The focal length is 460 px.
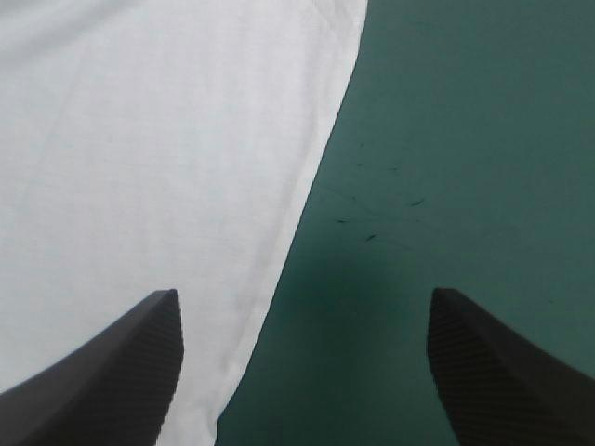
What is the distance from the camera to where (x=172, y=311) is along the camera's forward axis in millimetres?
114

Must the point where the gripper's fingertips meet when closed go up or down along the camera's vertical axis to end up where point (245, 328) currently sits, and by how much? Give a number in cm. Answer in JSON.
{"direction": "down", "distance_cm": 4.1}

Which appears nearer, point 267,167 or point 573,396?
point 573,396

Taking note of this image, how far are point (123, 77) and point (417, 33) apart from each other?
17.7 cm

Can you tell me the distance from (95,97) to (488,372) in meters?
0.27

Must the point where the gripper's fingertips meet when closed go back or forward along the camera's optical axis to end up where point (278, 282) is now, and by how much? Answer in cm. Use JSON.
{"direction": "forward", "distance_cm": 14.4}

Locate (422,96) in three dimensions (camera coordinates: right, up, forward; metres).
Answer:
(0.073, 0.061, 0.268)

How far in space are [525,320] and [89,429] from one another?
242mm

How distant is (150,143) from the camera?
0.896 feet

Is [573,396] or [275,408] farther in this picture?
[275,408]

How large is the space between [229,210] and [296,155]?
50 millimetres

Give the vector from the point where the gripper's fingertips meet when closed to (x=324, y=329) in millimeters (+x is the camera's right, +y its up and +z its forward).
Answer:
(15, -41, 140)

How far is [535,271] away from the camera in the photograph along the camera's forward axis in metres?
0.26

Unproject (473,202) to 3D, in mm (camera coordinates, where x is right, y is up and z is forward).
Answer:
(100, 0, 261)

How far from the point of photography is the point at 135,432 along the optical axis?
0.09 meters

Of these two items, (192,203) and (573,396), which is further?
(192,203)

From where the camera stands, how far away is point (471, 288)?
10.14 inches

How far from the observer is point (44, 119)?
0.28 m

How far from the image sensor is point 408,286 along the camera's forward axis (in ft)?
0.85

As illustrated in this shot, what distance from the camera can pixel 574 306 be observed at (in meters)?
0.25

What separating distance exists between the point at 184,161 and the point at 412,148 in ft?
0.44

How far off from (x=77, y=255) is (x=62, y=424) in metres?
0.23

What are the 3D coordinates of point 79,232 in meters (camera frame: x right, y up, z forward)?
(-0.130, -0.019, 0.276)

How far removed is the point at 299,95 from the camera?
270 mm

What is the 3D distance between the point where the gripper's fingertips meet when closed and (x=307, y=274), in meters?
0.14
